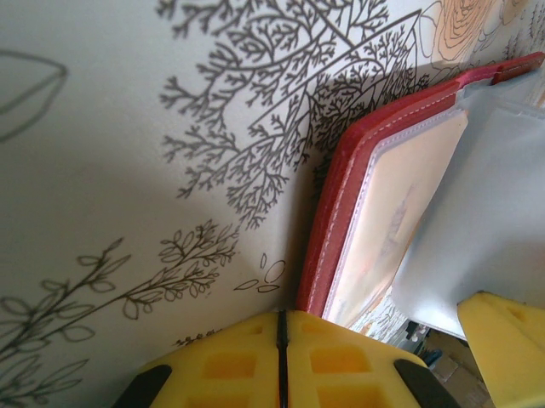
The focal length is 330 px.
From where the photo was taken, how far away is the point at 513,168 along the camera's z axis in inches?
4.47

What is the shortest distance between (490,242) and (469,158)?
37 millimetres

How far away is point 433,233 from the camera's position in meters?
0.14

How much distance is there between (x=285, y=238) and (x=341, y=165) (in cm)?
2.3

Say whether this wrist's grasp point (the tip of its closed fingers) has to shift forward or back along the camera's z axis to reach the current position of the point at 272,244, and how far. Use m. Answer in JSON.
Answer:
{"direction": "back", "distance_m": 0.018}

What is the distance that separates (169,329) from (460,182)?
0.11 m

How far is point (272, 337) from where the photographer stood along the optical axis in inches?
2.87

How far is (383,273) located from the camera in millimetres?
129

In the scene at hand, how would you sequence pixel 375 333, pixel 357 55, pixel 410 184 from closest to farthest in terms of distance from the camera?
pixel 357 55, pixel 410 184, pixel 375 333

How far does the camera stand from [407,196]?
10.0cm

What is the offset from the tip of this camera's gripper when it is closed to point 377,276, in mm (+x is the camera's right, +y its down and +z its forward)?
(36, -7, 30)

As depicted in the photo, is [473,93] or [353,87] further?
[473,93]

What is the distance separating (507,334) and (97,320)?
0.13 m

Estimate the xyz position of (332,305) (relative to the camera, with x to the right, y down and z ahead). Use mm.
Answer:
(17, 31, 100)

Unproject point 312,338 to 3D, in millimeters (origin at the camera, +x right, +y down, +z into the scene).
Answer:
(8, 29, 72)

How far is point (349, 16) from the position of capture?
0.184 feet

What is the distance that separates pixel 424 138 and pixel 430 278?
8.3cm

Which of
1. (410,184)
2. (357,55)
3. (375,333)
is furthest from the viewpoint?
(375,333)

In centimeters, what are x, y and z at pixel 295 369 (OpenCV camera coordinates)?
(0.4, 3.0, 6.0)

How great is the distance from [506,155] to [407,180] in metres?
0.05

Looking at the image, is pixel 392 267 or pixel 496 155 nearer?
pixel 496 155

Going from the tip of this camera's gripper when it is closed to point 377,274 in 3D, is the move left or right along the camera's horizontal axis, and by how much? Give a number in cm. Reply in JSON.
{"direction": "right", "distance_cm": 3.6}

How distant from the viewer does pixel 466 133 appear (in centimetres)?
11.5

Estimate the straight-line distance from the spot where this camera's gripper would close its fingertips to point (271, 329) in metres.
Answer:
0.02

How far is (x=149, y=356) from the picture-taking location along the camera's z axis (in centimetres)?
6.4

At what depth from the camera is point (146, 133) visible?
0.04m
